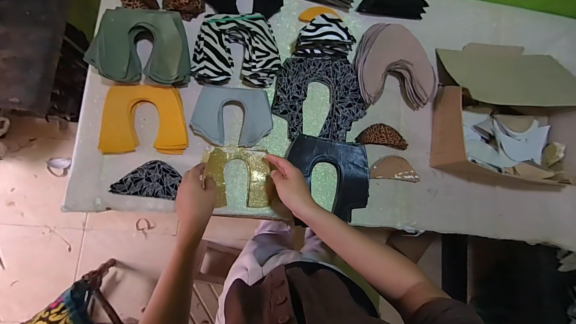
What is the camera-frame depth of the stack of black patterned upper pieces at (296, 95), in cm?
55.6
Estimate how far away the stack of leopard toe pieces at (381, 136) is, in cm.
57.6
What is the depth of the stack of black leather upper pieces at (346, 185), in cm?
54.5
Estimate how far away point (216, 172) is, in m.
0.496
